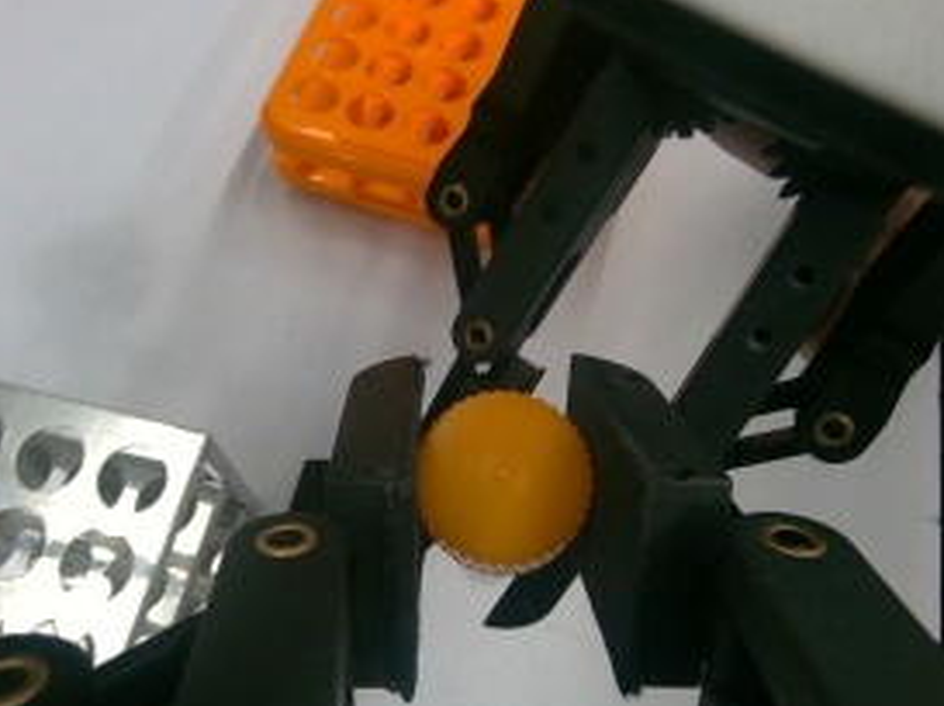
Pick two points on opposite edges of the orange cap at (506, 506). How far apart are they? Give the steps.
Actual size: about 2.2 cm
Edges: (506, 389), (506, 572)
Apparent size = 572 - 389 = 183 px
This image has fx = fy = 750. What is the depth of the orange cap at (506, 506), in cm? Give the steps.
Depth = focal length * actual size / apparent size = 750 * 2.2 / 183 = 9.0 cm
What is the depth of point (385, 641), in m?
0.079
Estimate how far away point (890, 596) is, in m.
0.063
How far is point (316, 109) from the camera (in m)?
0.294
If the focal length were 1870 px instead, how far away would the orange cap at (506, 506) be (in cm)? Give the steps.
Depth = focal length * actual size / apparent size = 1870 * 2.2 / 183 = 22.5 cm
